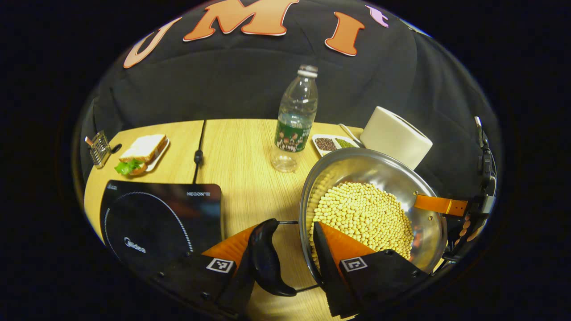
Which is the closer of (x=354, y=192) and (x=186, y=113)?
(x=354, y=192)

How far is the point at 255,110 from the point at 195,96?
0.702 ft

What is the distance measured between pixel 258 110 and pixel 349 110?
0.365 metres

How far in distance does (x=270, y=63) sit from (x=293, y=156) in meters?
0.334

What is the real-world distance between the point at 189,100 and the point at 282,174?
39.7 centimetres

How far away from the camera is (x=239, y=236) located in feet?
0.344

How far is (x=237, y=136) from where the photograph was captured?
327mm

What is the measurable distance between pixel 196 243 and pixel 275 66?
48.4 cm

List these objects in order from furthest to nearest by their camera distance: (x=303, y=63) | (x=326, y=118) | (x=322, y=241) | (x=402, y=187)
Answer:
(x=326, y=118)
(x=303, y=63)
(x=402, y=187)
(x=322, y=241)

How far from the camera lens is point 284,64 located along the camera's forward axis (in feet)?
1.084

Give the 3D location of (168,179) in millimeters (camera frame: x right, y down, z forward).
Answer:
(-208, 33, 188)

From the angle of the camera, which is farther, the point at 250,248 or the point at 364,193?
the point at 364,193

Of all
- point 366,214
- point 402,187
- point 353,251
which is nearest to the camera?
point 353,251

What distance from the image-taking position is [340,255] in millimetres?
72

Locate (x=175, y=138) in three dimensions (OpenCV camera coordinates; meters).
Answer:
(-0.277, -0.070, 0.272)

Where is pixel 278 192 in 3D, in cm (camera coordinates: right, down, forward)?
(-1.2, 5.6, 23.1)

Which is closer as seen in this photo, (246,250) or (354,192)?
(246,250)

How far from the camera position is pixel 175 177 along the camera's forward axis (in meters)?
0.195

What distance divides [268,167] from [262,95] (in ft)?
0.944

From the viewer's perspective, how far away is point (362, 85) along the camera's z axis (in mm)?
419

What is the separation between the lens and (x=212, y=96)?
13.93 inches

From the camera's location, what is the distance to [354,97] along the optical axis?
46.3 centimetres

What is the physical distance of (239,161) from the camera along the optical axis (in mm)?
267
